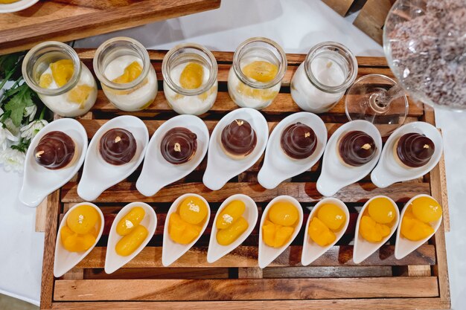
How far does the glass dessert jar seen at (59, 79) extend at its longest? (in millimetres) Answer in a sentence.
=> From one end to the other, the glass dessert jar seen at (59, 79) is roughly 81 mm.
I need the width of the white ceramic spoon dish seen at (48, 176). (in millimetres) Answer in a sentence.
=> The estimated width of the white ceramic spoon dish seen at (48, 176) is 52 mm.
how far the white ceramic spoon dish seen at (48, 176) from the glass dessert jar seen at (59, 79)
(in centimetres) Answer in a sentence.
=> The distance separating the white ceramic spoon dish seen at (48, 176) and the glass dessert jar seen at (59, 79) is roughly 9.7 cm.
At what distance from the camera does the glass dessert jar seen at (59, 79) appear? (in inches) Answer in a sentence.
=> The depth of the glass dessert jar seen at (59, 79) is 24.2 in.
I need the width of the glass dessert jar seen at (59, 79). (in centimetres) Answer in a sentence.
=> The span of the glass dessert jar seen at (59, 79) from edge to edge is 5.3 cm.
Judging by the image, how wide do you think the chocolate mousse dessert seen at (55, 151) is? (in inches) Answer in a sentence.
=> The chocolate mousse dessert seen at (55, 151) measures 1.6 in across.
